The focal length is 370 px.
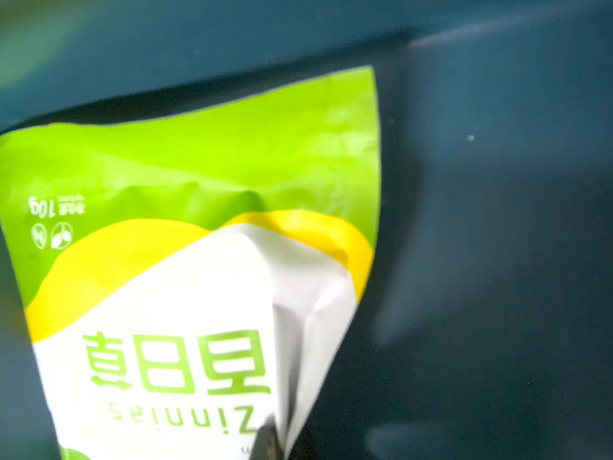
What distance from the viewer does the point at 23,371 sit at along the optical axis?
0.101 meters

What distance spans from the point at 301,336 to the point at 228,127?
0.160 feet

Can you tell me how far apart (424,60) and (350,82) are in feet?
0.054

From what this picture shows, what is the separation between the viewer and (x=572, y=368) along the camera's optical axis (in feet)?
0.261

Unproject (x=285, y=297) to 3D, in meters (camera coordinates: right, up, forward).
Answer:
(-0.005, -0.014, 0.084)

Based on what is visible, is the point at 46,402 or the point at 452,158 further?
the point at 46,402

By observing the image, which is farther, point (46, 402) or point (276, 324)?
point (46, 402)

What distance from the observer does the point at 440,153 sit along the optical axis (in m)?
0.082

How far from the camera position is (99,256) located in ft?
0.310

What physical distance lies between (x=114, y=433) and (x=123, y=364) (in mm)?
22

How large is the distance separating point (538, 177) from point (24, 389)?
0.142m

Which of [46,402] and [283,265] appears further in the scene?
[46,402]

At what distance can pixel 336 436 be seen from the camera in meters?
0.095

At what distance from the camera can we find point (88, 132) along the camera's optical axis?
0.090 meters

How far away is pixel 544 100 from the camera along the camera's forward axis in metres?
0.075

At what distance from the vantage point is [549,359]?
81 mm

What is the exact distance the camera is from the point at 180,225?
0.090 m

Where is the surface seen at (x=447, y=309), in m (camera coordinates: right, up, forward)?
(0.031, -0.017, 0.085)

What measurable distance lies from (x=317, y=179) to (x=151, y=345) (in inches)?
2.31

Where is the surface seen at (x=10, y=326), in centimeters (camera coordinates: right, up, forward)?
(-8.6, -2.6, 9.9)

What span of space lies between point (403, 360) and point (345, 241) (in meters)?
0.030
